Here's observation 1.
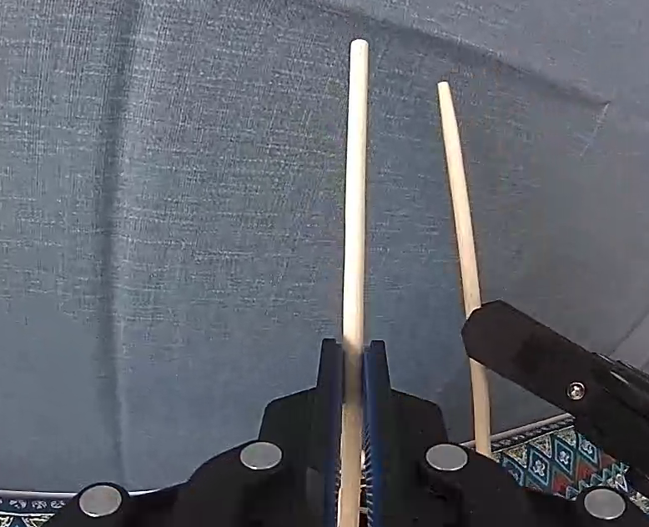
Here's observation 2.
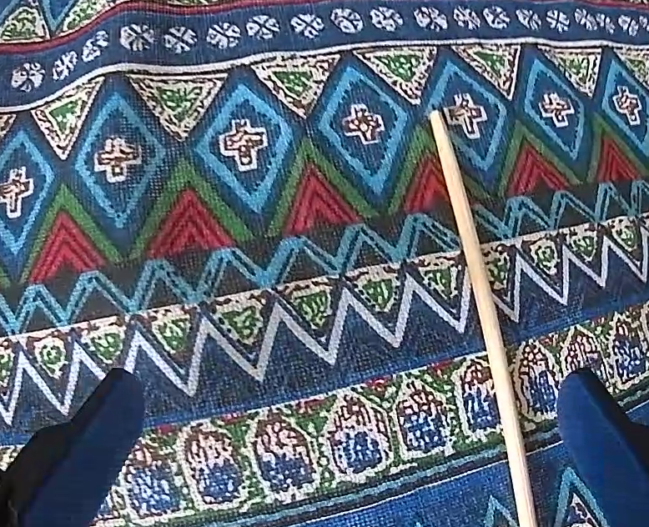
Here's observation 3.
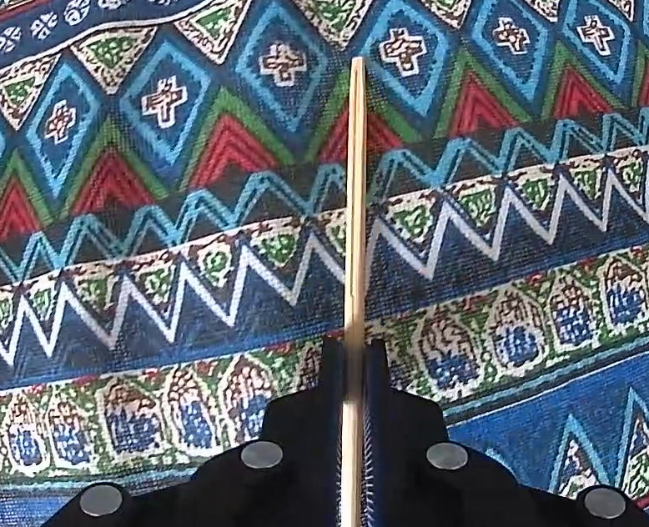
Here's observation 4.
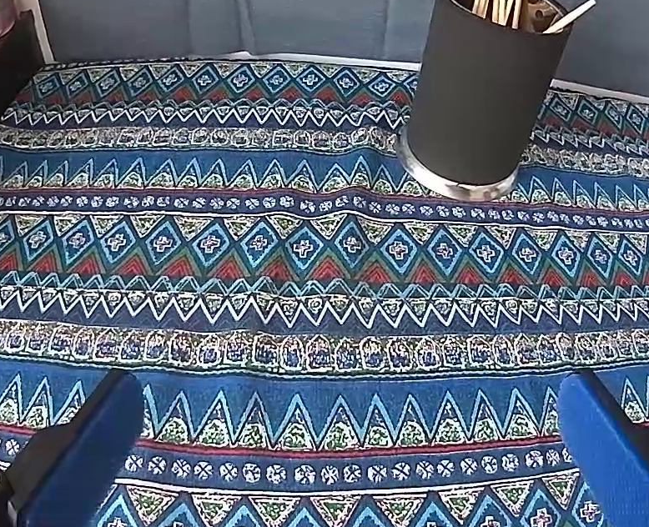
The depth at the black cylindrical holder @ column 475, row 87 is 0.351 metres.
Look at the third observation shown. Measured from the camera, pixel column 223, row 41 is 0.141 metres away.
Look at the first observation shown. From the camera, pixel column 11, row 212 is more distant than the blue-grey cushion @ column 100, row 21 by 0.027 metres.
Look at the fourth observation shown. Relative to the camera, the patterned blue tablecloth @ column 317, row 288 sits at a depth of 0.367 metres.
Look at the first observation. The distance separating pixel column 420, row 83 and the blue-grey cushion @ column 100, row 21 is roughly 0.111 metres.
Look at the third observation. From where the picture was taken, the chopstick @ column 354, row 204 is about 0.132 metres away.
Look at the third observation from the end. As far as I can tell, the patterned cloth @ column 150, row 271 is 0.134 metres from the camera.
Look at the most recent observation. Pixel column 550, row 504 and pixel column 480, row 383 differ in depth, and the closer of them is pixel column 550, row 504.
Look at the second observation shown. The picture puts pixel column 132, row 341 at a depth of 0.130 metres.
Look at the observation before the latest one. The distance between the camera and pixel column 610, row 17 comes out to 0.149 metres.
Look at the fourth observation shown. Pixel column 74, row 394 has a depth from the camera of 0.305 metres.
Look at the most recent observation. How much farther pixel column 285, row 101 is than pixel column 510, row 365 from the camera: 0.146 metres.
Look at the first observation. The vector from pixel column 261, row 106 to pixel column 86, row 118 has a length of 0.057 metres.
